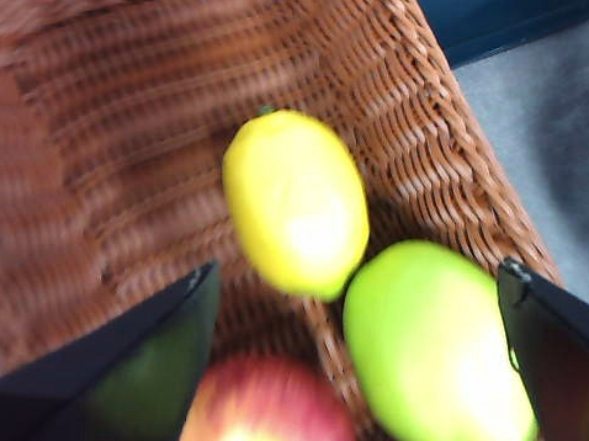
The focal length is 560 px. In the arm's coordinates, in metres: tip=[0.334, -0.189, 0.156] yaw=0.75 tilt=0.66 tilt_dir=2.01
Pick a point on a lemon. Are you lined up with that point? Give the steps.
Lemon: pixel (292, 180)
Spot straight below the gripper: (292, 299)
Offset right in the image ≈ -0.008 m
Offset up in the image ≈ 0.043 m
Image right, in the arm's axes = (cos(yaw), sin(yaw)) = (cos(0.75), sin(0.75)) = (0.732, 0.682)
Image up, in the arm's axes = (-sin(yaw), cos(yaw)) = (-0.682, 0.732)
Move = offset right × image right + offset up × image up = -0.008 × (0.732, 0.682) + 0.043 × (-0.682, 0.732) = (-0.035, 0.026) m
Target = tip + move = (0.334, -0.189) + (-0.035, 0.026) = (0.299, -0.163) m
Length of the move = √((-0.035)² + 0.026²) = 0.044 m
Lined up (within 0.02 m)? 0.044 ≥ 0.02, so no
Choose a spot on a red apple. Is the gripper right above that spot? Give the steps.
Red apple: pixel (295, 423)
Spot straight below the gripper: (292, 299)
Offset right in the image ≈ -0.005 m
Offset up in the image ≈ -0.043 m
Image right, in the arm's axes = (cos(yaw), sin(yaw)) = (cos(0.75), sin(0.75)) = (0.732, 0.682)
Image up, in the arm's axes = (-sin(yaw), cos(yaw)) = (-0.682, 0.732)
Move = offset right × image right + offset up × image up = -0.005 × (0.732, 0.682) + (-0.043) × (-0.682, 0.732) = (0.026, -0.035) m
Target = tip + move = (0.334, -0.189) + (0.026, -0.035) = (0.360, -0.224) m
Length of the move = √(0.026² + (-0.035)²) = 0.044 m
Lined up (within 0.02 m)? 0.044 ≥ 0.02, so no
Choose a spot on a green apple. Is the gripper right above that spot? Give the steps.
Green apple: pixel (440, 383)
Spot straight below the gripper: (292, 299)
Offset right in the image ≈ 0.011 m
Offset up in the image ≈ -0.021 m
Image right, in the arm's axes = (cos(yaw), sin(yaw)) = (cos(0.75), sin(0.75)) = (0.732, 0.682)
Image up, in the arm's axes = (-sin(yaw), cos(yaw)) = (-0.682, 0.732)
Move = offset right × image right + offset up × image up = 0.011 × (0.732, 0.682) + (-0.021) × (-0.682, 0.732) = (0.022, -0.008) m
Target = tip + move = (0.334, -0.189) + (0.022, -0.008) = (0.356, -0.197) m
Length of the move = √(0.022² + (-0.008)²) = 0.023 m
Lined up (within 0.02 m)? 0.023 ≥ 0.02, so no
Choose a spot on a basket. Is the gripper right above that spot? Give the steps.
Basket: pixel (144, 5)
Spot straight below the gripper: (292, 299)
Offset right in the image ≈ -0.076 m
Offset up in the image ≈ 0.140 m
Image right, in the arm's axes = (cos(yaw), sin(yaw)) = (cos(0.75), sin(0.75)) = (0.732, 0.682)
Image up, in the arm's axes = (-sin(yaw), cos(yaw)) = (-0.682, 0.732)
Move = offset right × image right + offset up × image up = -0.076 × (0.732, 0.682) + 0.140 × (-0.682, 0.732) = (-0.151, 0.051) m
Target = tip + move = (0.334, -0.189) + (-0.151, 0.051) = (0.183, -0.138) m
Length of the move = √((-0.151)² + 0.051²) = 0.159 m
Lined up (within 0.02 m)? 0.159 ≥ 0.02, so no
